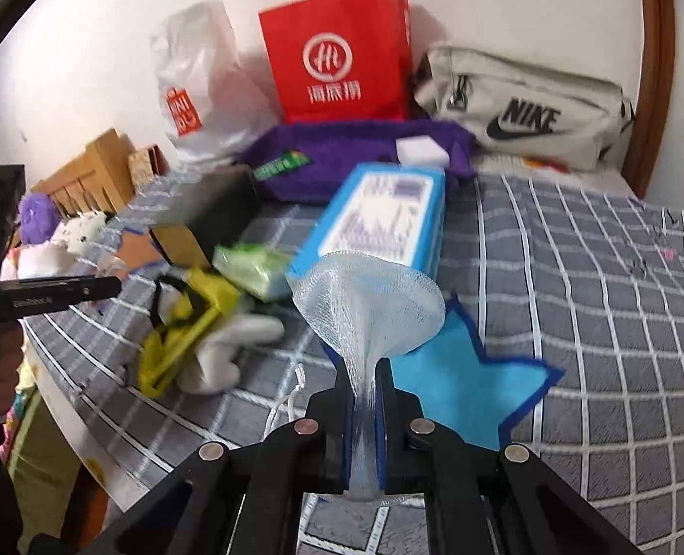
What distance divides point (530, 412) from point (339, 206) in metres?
0.207

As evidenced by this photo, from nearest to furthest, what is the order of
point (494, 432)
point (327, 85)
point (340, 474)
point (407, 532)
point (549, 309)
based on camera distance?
point (340, 474)
point (407, 532)
point (494, 432)
point (549, 309)
point (327, 85)

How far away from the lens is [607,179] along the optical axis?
0.339m

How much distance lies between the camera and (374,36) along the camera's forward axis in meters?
0.354

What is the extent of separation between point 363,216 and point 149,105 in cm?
88.4

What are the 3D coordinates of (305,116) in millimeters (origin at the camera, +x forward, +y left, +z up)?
(497, 70, 294)

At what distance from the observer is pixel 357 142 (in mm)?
466

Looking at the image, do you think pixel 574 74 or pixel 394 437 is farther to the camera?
pixel 574 74

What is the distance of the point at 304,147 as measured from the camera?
0.488 m

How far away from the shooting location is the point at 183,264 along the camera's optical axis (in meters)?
0.316

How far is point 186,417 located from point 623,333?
0.359 metres

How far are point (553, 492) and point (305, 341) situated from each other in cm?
19.6

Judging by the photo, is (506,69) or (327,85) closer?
(506,69)

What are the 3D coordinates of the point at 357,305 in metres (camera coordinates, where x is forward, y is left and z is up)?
(0.133, -0.007, -0.012)

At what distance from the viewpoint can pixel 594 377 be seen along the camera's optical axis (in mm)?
152

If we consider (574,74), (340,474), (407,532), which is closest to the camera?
(340,474)

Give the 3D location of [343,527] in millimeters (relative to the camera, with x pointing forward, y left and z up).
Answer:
(127, 2, -139)

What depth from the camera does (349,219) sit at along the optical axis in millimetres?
227

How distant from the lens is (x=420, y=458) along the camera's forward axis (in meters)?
0.065

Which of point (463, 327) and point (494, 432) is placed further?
point (463, 327)

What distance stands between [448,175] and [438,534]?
28.9 centimetres

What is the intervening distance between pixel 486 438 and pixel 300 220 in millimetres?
280

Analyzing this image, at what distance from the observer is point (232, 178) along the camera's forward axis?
1.049ft
